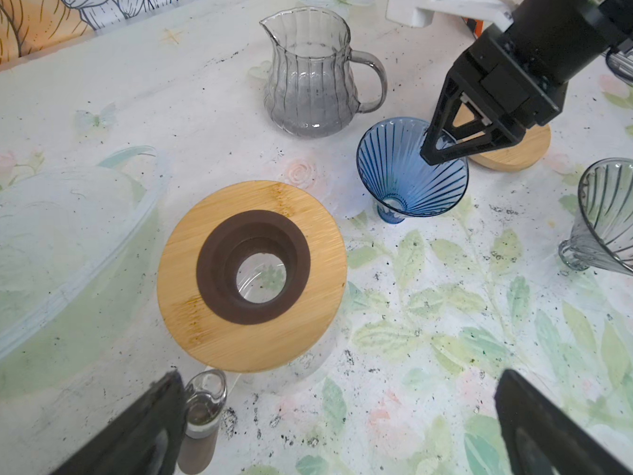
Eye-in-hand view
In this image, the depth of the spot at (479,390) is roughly 26.5 centimeters.
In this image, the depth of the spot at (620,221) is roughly 27.7 centimeters.
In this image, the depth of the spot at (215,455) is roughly 25.1 centimeters.
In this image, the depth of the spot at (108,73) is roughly 39.5 centimeters.
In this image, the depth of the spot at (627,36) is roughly 15.6 centimeters.
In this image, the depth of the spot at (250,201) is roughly 19.1 centimeters.
